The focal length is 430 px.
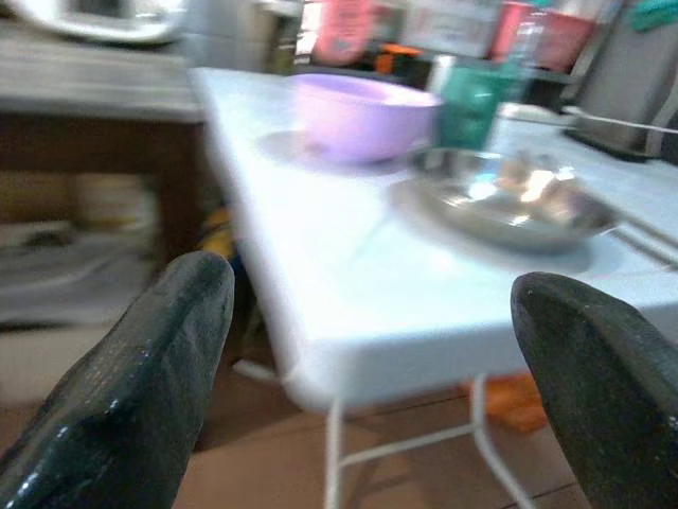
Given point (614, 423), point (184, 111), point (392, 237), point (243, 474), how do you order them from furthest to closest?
point (243, 474), point (184, 111), point (392, 237), point (614, 423)

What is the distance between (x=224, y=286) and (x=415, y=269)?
17.1cm

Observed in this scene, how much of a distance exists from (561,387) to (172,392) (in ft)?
0.227

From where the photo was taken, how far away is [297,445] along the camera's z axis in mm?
909

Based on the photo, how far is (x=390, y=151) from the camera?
1.300ft

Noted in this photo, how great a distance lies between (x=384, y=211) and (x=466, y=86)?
18.7 cm

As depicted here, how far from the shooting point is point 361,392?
0.198m

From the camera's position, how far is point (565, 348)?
80 mm

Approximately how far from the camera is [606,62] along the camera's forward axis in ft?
2.969

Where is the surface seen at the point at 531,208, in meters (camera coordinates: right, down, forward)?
(0.156, -0.037, 0.357)

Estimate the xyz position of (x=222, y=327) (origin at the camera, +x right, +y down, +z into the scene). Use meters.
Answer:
(-0.027, 0.016, 0.096)

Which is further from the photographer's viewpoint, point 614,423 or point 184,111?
point 184,111

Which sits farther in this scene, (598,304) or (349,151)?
(349,151)

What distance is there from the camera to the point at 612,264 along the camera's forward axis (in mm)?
293

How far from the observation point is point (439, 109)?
17.60 inches

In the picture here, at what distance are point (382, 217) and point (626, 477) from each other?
25.3 centimetres

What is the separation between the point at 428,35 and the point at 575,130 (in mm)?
360

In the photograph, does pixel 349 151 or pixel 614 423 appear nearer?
pixel 614 423

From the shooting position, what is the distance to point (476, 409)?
872 millimetres

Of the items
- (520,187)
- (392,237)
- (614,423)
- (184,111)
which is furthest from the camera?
(184,111)

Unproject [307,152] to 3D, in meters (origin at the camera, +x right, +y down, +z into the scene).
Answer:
(-0.034, -0.099, 0.424)

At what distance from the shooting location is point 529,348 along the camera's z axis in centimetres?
9.3

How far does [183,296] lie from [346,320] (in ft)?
0.424
